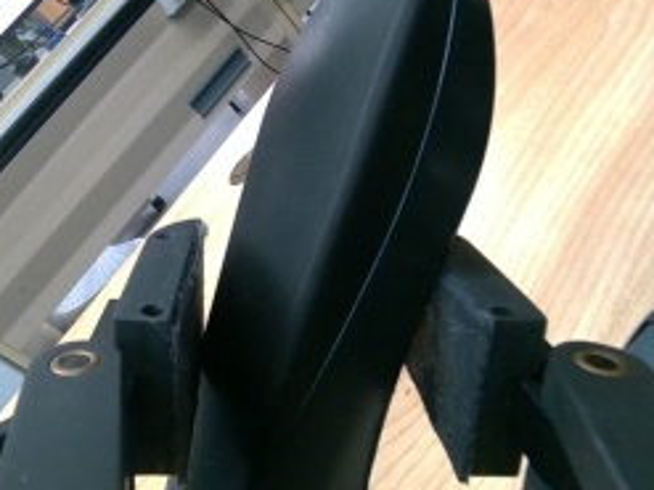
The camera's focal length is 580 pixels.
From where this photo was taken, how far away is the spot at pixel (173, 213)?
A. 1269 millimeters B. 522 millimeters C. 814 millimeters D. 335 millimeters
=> B
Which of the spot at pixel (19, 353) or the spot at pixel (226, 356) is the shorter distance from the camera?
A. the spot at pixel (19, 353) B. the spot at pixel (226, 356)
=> B
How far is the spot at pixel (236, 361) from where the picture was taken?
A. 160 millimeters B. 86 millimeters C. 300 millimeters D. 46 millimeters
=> B
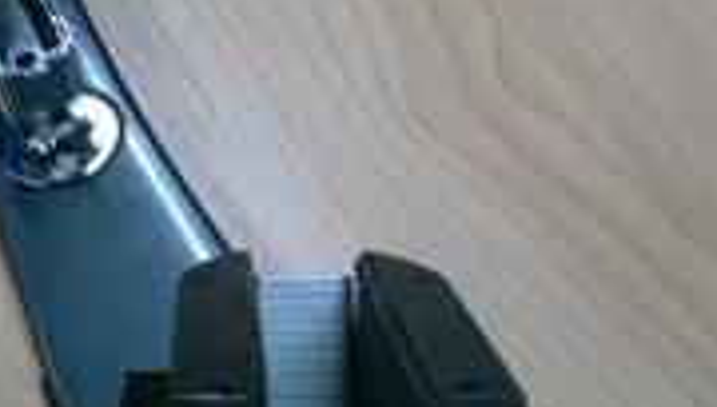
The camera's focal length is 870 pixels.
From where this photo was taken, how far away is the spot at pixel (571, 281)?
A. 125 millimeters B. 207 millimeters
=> B
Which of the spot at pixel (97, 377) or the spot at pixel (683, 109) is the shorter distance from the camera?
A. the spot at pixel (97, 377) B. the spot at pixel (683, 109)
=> A
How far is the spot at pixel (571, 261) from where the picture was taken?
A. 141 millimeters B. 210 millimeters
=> B
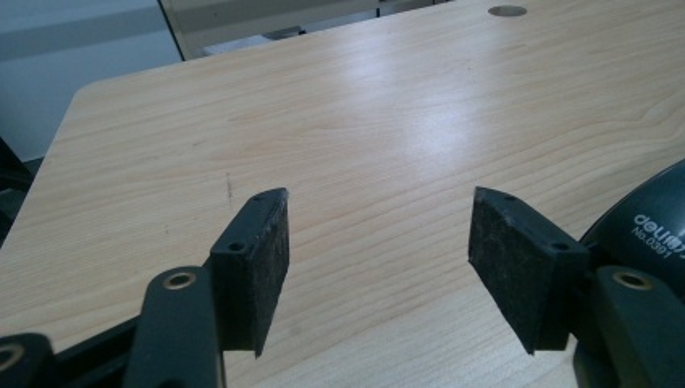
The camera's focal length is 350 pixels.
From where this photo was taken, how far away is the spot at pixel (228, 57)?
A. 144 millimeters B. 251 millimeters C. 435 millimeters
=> C
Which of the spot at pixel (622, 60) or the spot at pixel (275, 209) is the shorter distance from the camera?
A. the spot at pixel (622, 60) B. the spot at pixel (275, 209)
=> B
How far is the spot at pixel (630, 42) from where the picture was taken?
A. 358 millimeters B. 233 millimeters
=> A
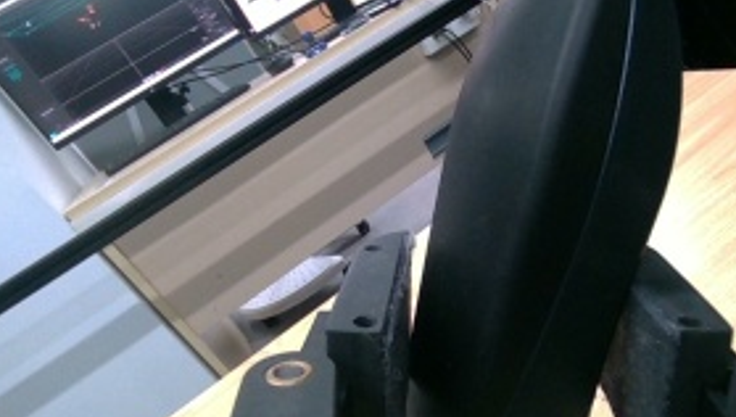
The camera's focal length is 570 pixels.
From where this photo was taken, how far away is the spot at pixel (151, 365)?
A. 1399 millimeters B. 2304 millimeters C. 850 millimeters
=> A
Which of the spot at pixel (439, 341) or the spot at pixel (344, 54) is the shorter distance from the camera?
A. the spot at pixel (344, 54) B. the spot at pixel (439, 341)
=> B
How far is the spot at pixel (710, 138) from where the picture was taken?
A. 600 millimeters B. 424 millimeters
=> B
